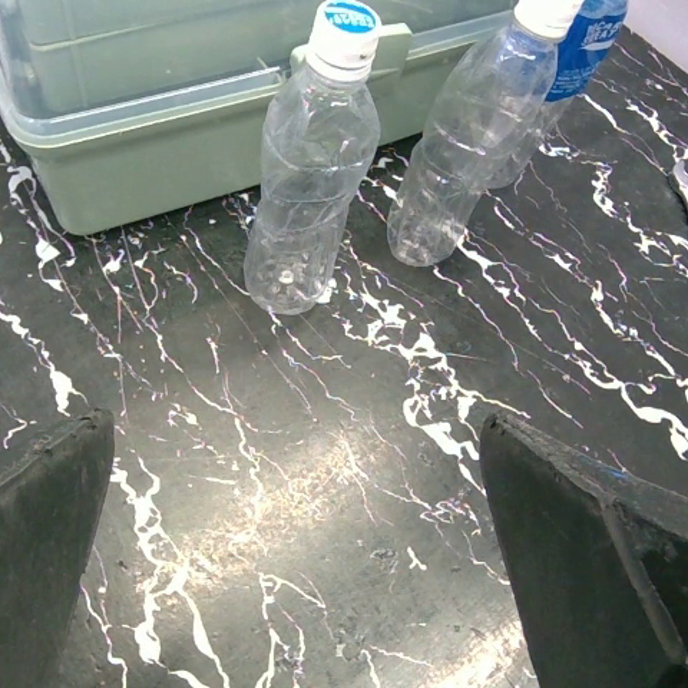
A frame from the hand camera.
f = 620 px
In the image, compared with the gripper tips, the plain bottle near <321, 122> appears higher.
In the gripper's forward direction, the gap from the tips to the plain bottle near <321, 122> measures 0.197 m.
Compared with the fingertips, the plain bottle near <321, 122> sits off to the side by 0.011 m to the right.
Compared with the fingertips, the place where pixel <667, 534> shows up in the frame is lower.
